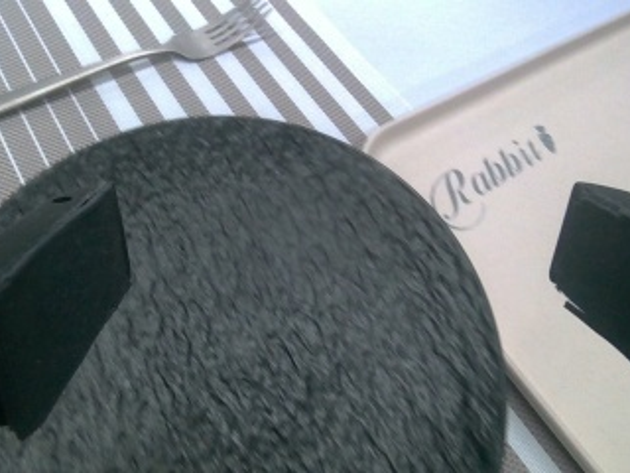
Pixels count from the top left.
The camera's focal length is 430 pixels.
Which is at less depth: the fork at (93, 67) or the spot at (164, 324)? spot at (164, 324)
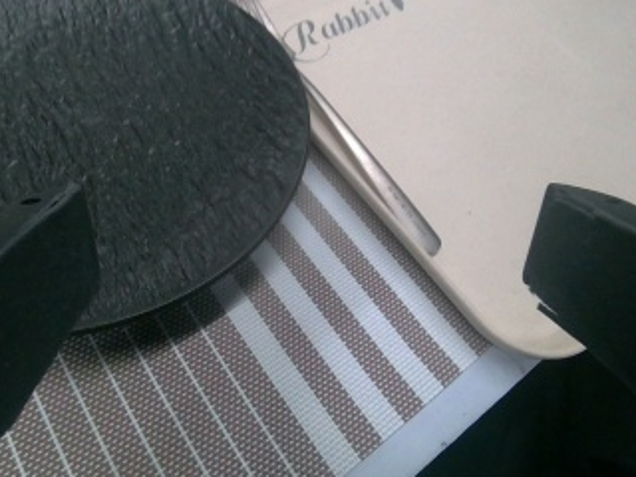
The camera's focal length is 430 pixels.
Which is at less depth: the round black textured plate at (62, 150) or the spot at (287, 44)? round black textured plate at (62, 150)
